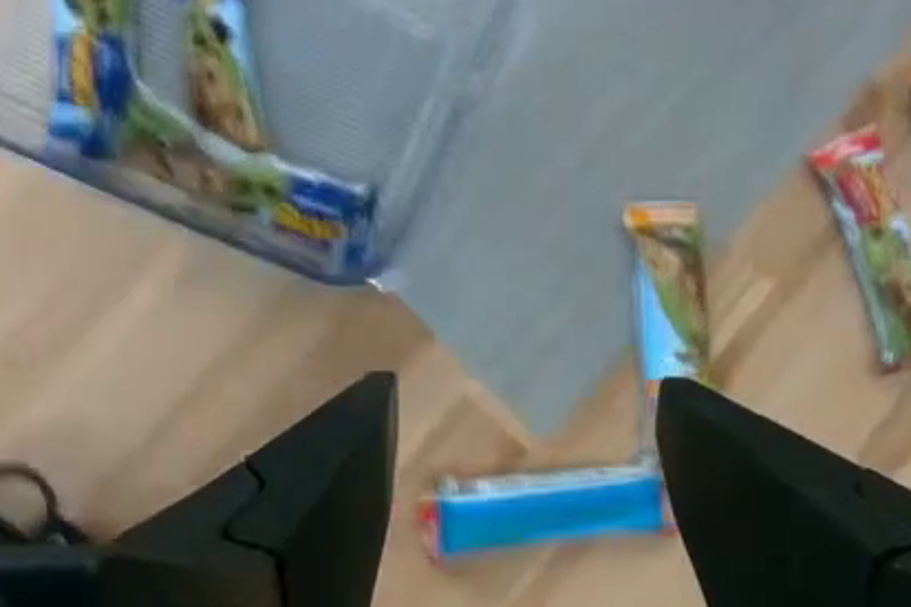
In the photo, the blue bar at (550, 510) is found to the right of the gripper.
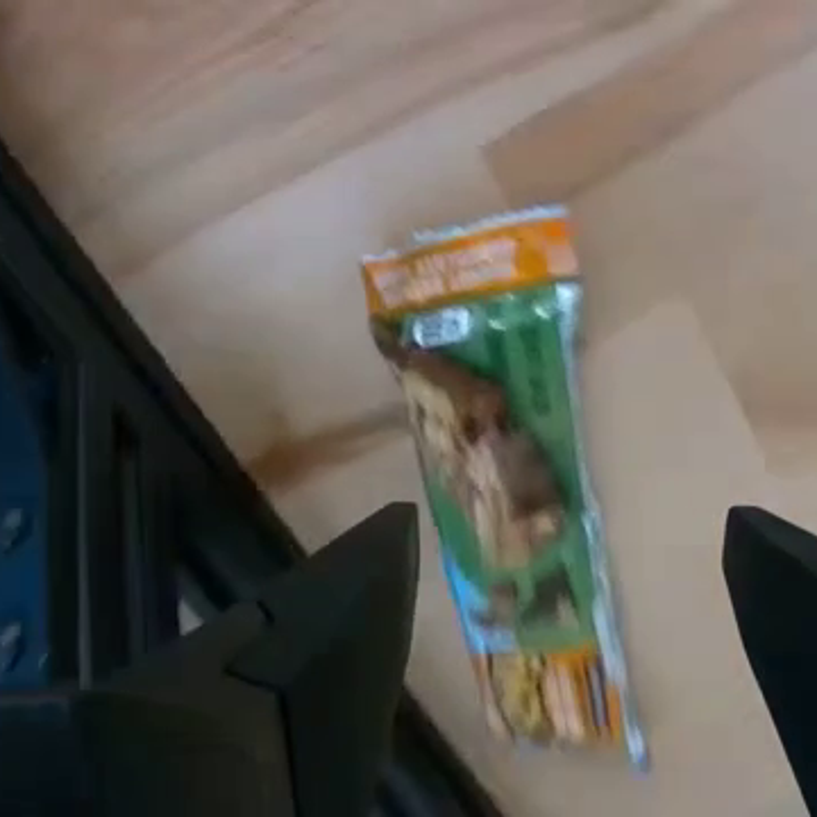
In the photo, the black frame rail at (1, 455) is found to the left of the gripper.
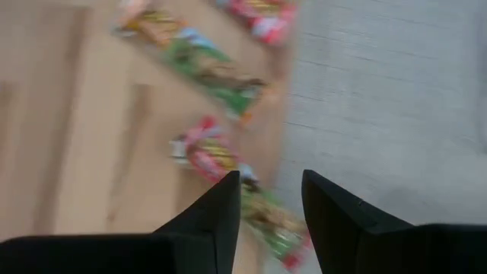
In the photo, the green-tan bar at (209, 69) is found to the left of the gripper.
